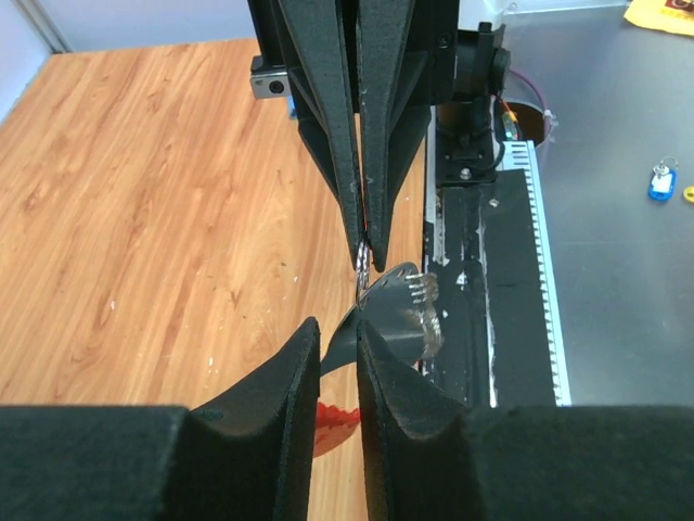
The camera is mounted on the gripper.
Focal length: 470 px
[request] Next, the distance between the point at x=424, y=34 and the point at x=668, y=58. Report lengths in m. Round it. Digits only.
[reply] 0.65
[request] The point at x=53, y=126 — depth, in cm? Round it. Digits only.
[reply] 75
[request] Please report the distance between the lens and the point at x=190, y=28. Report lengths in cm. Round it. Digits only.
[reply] 86
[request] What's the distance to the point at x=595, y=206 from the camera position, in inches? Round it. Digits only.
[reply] 20
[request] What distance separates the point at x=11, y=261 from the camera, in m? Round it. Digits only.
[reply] 0.60
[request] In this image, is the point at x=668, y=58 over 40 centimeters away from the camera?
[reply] yes
